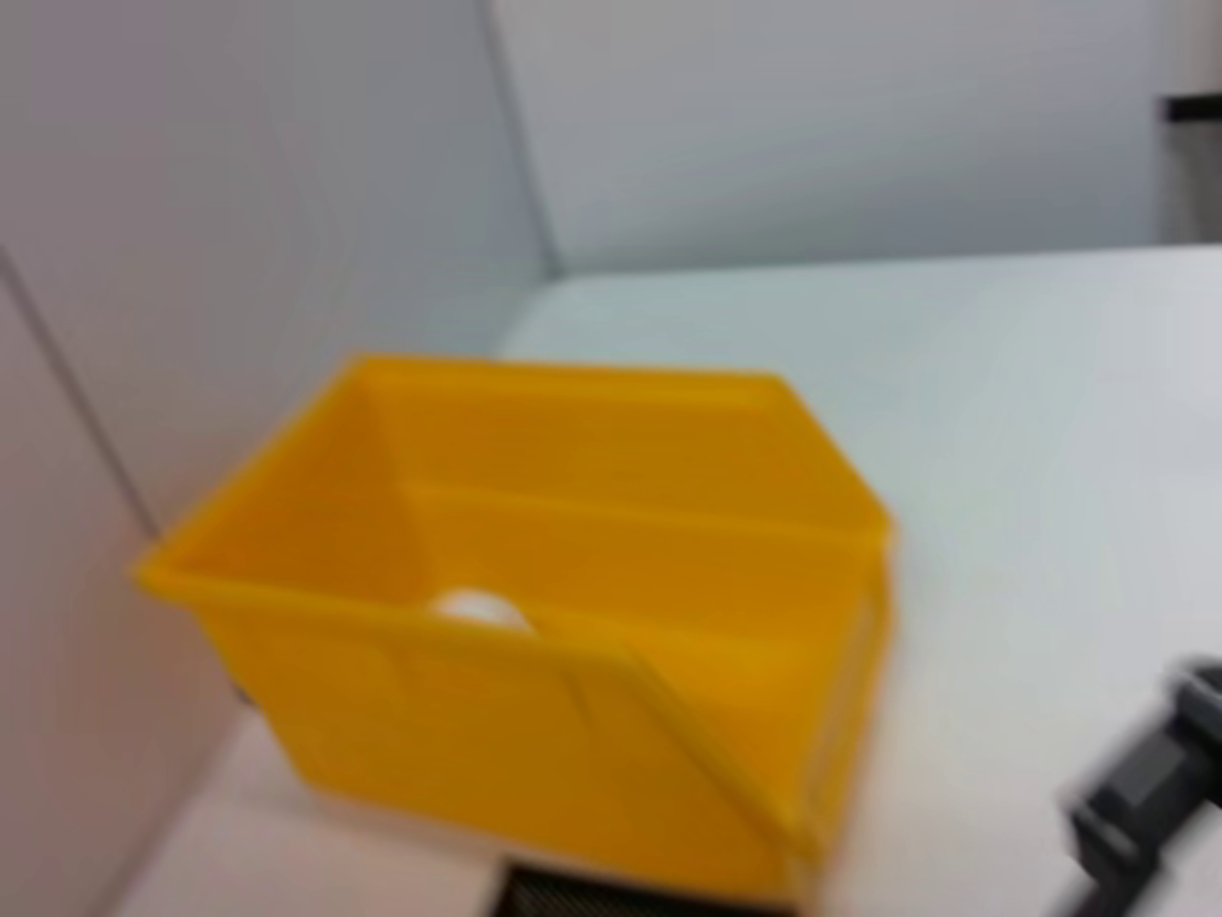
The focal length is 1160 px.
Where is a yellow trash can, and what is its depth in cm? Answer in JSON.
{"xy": [684, 543], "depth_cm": 45.9}
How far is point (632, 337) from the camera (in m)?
0.716
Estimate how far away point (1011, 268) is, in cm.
68.4
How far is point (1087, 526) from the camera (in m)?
0.490
